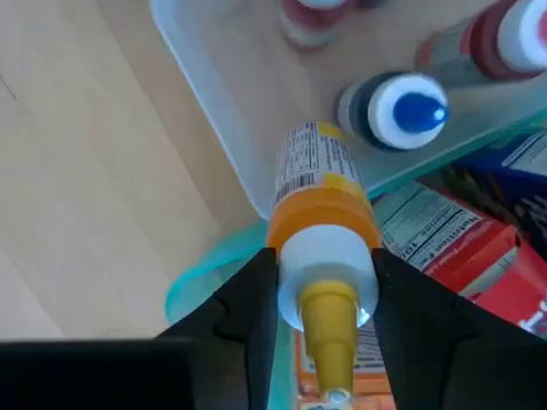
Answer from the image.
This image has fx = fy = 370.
Input: Looking at this photo, what's the depth of the small orange bottle seen at x=316, y=188 in cm? Leave out the unit.
Output: 11.0
Input: Determine the distance from the small orange bottle seen at x=316, y=188 to the white cap seen at x=321, y=256. I need it in cm. Leave out the unit.
Output: 2.7
Input: Check: the point at x=282, y=210 nearer than 5 centimeters to camera?
Output: No
